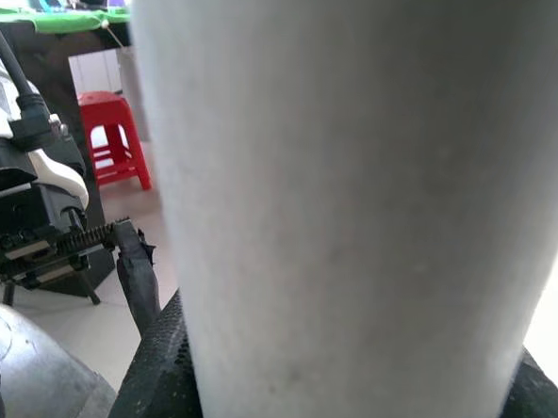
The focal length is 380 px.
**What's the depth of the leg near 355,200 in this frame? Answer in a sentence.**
Its depth is about 1.8 inches.

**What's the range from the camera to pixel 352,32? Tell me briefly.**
About 1.5 inches.

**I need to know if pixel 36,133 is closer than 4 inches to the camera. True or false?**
False.

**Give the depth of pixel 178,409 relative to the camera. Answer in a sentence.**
That's 2.4 inches.

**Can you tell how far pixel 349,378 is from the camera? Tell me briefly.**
About 2.2 inches from the camera.

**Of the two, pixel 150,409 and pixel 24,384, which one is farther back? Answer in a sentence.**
Pixel 24,384 is more distant.

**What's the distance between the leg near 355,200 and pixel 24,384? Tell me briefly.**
Roughly 13.4 inches.

